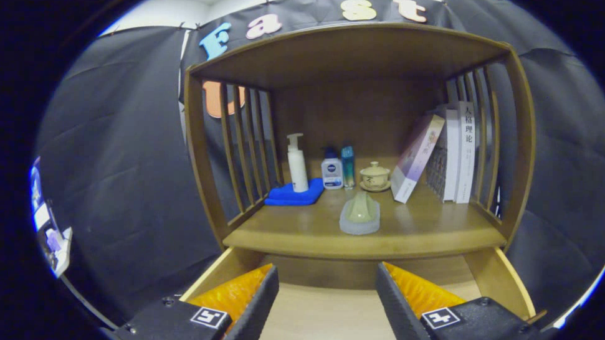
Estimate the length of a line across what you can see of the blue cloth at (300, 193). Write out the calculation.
True span ≈ 16.3 cm
Edge pixels: (265, 201), (323, 188)
Span in pixels = √((323 − 265)² + (201 − 188)²) = 59 px
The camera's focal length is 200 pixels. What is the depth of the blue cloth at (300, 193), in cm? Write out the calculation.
Depth = focal length × true span ÷ span in pixels = 200 × 16.3 ÷ 59 = 55.3 cm
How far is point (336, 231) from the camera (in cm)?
36.1
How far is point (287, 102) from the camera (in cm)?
56.0
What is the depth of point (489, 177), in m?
0.307
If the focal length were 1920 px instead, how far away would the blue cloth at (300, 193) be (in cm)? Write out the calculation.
Depth = focal length × true span ÷ span in pixels = 1920 × 16.3 ÷ 59 = 530.4 cm
